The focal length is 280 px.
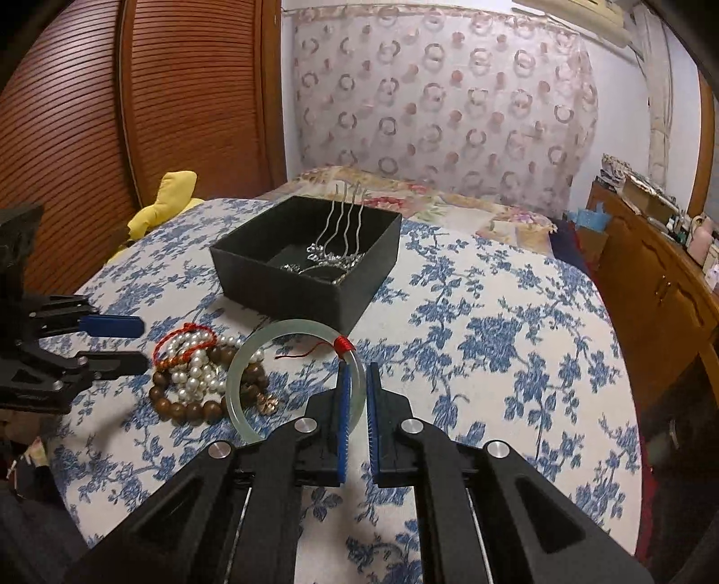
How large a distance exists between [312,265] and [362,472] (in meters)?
0.205

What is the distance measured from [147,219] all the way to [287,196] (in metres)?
0.666

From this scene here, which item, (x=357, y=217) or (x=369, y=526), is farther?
(x=357, y=217)

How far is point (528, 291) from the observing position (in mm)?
256

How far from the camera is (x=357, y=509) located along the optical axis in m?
0.118

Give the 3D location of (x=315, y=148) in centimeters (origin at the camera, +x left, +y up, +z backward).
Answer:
(35.6, 128.6, -203.6)

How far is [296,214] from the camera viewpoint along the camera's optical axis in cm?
29.6

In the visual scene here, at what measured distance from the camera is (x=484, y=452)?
6.5cm

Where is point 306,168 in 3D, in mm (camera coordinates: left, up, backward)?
(448, 1167, -2175)

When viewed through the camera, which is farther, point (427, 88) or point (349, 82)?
point (349, 82)

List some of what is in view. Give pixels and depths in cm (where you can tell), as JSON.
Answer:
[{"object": "pale green jade bangle", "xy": [252, 360]}, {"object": "yellow cushion", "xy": [162, 202], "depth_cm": 54.1}, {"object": "wooden sideboard", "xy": [661, 279]}, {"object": "red cord bracelet", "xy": [178, 361]}, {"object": "black open box", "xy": [288, 274], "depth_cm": 18.0}]

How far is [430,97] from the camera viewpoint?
150.5 centimetres

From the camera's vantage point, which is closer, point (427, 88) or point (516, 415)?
point (516, 415)

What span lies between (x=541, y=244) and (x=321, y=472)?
1.168 metres

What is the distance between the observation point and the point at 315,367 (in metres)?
0.191

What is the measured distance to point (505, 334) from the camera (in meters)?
0.212

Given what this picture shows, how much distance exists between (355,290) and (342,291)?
0.022 metres

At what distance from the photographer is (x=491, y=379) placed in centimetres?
18.0
